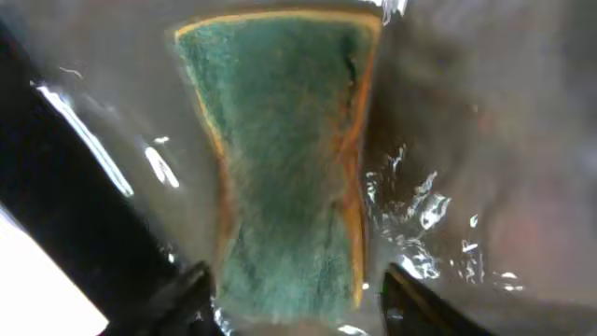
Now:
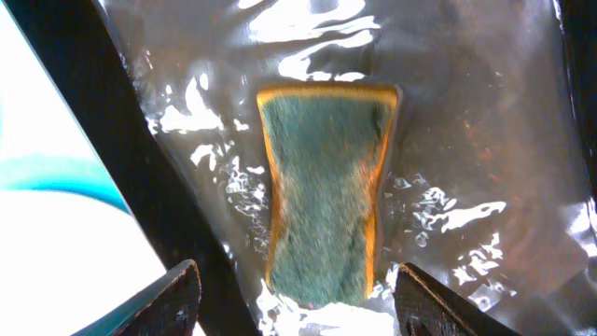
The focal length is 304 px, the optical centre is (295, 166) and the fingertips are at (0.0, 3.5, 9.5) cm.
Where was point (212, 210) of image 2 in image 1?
[143, 206]
